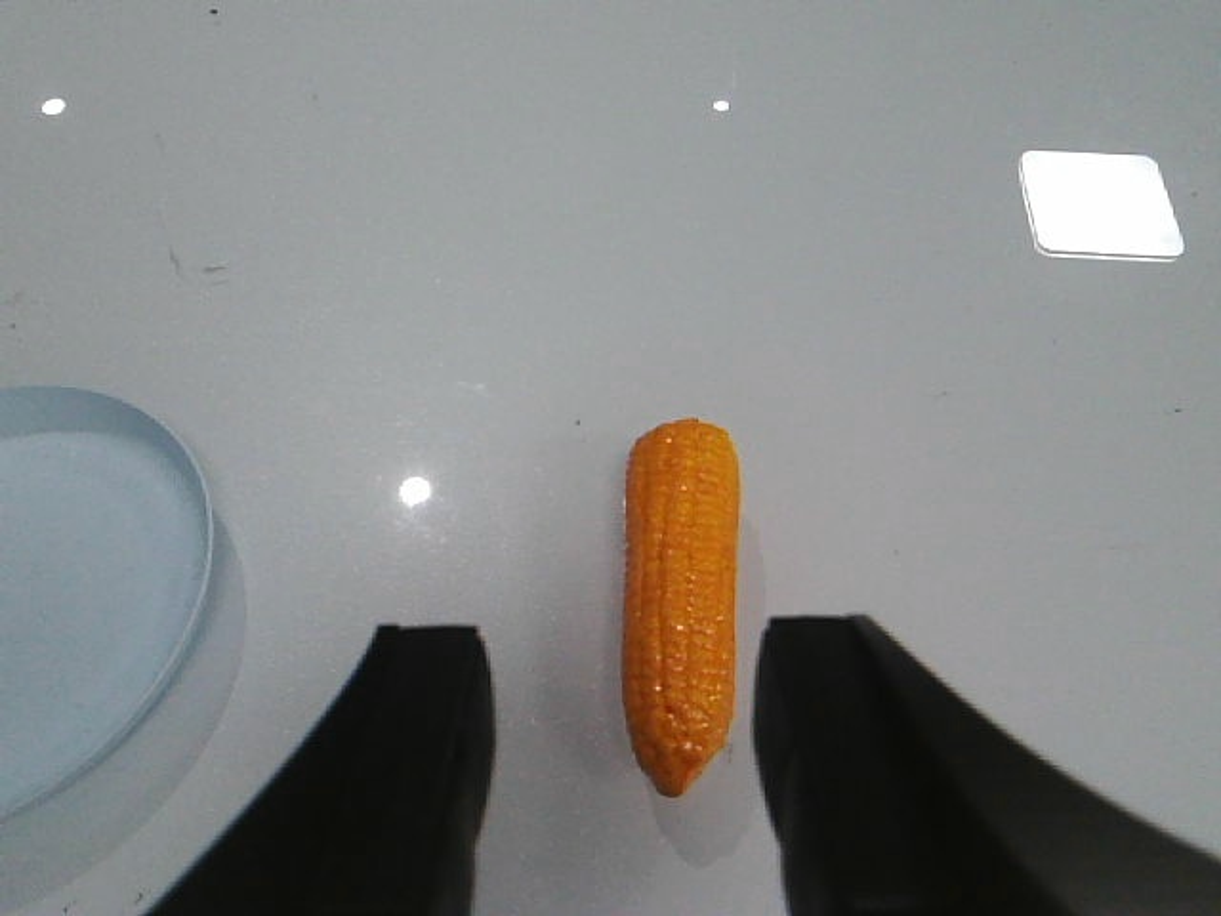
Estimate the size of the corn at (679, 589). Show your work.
Actual size ≈ 13.4 cm
Opposite edges: (675, 795), (684, 421)
Apparent size = sqrt((684 - 675)^2 + (795 - 421)^2) = 374 px
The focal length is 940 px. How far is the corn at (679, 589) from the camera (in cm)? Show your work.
Distance = focal length * actual size / apparent size = 940 * 13.4 / 374 = 33.7 cm
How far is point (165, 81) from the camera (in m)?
0.54
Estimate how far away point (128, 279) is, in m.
0.46
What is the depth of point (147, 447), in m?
0.40
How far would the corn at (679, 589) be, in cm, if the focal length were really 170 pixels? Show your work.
Distance = focal length * actual size / apparent size = 170 * 13.4 / 374 = 6.1 cm
